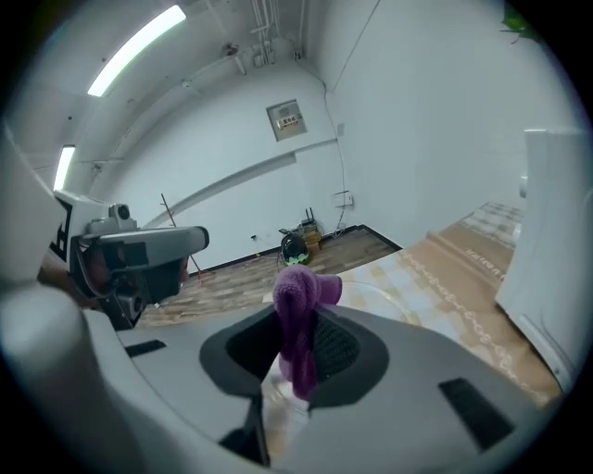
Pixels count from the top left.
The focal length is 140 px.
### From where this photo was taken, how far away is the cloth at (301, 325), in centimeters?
8.5 cm.

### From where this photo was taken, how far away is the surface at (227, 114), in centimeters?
158.9 cm.

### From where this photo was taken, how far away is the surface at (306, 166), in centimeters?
193.8 cm.

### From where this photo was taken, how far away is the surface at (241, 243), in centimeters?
240.4 cm.

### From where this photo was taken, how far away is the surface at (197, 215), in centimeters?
220.4 cm.

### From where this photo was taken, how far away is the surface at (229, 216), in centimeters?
223.5 cm.

